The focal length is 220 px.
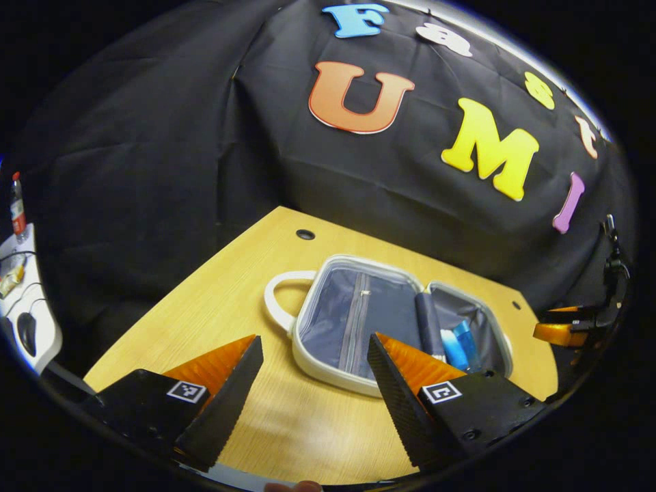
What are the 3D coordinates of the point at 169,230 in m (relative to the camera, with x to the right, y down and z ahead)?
(-0.491, -0.056, 0.544)

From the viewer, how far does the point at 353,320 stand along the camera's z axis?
283 millimetres

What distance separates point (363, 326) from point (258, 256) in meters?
0.249

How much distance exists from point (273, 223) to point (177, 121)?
456 millimetres

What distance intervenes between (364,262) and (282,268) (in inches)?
6.11

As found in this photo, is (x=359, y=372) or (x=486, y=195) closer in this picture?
(x=359, y=372)

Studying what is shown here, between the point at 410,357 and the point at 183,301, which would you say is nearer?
the point at 410,357

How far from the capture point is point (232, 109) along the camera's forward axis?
19.35 inches

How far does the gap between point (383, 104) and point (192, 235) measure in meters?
0.743

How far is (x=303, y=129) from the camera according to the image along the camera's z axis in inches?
21.44

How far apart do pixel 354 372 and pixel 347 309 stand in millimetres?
110

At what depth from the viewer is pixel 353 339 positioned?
25.0cm

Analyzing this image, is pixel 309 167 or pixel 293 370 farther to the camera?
pixel 309 167

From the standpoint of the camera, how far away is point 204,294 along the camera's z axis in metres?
0.281

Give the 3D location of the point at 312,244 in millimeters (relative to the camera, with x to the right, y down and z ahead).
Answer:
(-37, -5, 520)

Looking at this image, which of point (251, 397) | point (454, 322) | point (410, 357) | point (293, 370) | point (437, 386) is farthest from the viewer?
point (454, 322)

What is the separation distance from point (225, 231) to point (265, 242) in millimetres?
337

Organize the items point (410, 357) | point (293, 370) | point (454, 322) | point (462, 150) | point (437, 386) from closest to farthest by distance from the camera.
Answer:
1. point (437, 386)
2. point (410, 357)
3. point (293, 370)
4. point (454, 322)
5. point (462, 150)

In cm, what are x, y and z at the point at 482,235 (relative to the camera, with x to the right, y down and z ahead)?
(51.8, -4.2, 59.5)

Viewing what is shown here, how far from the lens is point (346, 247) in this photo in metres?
0.560

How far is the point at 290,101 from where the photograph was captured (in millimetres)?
501

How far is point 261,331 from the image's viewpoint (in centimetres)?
26.4

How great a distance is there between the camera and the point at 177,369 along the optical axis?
0.074m
